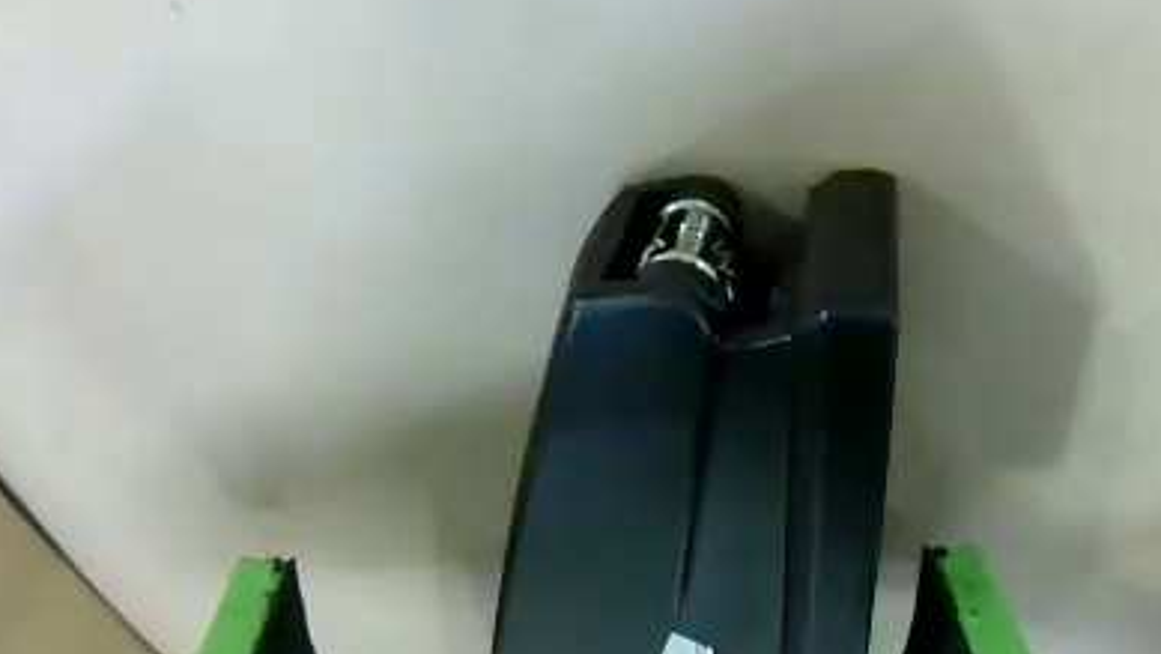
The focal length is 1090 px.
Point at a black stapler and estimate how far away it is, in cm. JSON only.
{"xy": [708, 452], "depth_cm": 11.0}
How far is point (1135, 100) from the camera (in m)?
0.110
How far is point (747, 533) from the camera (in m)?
0.114
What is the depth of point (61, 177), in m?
0.142
